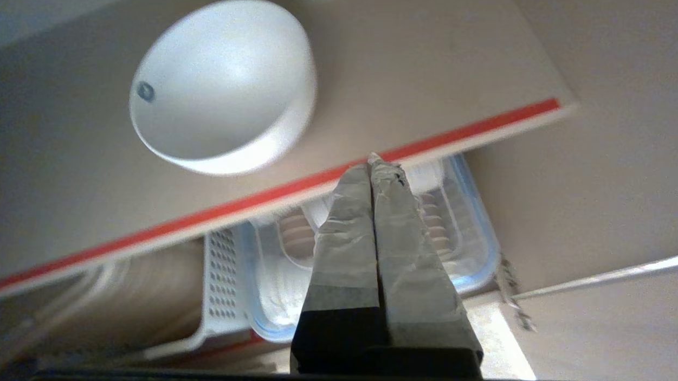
Query: Depth estimate for the point at (72, 204), please. Use inches.
Result: 11.7
Query: Are the camera and the dish at (223, 86) separated by more than 20 inches? Answer 'can't see it' if you can't see it.
Result: No.
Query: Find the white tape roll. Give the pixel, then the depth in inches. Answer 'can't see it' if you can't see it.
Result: can't see it
Query: Is a white perforated basket visible?
Result: Yes.
